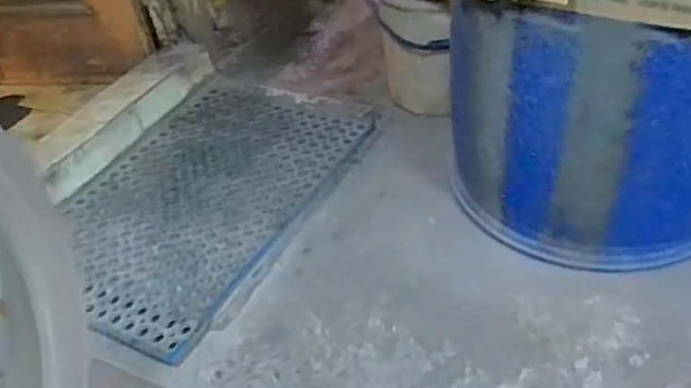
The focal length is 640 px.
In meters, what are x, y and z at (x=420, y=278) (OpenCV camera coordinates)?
(0.123, 0.139, 1.055)

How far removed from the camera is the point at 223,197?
1.245m

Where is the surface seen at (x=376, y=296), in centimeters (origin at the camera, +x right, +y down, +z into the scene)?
(5.0, 16.6, 104.3)

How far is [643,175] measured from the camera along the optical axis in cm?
90.2

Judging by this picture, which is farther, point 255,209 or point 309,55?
point 309,55

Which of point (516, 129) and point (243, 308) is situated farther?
point (243, 308)

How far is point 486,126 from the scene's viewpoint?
3.348 feet

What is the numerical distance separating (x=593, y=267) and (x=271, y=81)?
0.863 m

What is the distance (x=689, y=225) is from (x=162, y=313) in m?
0.841

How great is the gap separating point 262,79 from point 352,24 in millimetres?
358

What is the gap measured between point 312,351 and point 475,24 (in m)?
0.542

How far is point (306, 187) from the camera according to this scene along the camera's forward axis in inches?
48.75

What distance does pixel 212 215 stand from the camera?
1.211 m

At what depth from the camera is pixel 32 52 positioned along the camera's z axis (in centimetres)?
160.0

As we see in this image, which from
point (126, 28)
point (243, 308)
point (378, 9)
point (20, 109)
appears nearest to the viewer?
point (243, 308)

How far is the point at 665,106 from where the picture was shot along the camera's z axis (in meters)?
0.817

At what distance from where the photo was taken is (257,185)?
1.258 meters

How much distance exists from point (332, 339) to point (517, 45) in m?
0.516

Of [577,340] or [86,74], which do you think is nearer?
[577,340]

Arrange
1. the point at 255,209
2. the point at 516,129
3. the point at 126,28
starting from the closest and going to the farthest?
the point at 516,129, the point at 255,209, the point at 126,28

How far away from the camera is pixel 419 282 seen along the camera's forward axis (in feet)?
3.450

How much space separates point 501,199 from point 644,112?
0.273 m

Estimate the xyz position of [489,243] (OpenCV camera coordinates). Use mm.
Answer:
(245, 84, 1090)
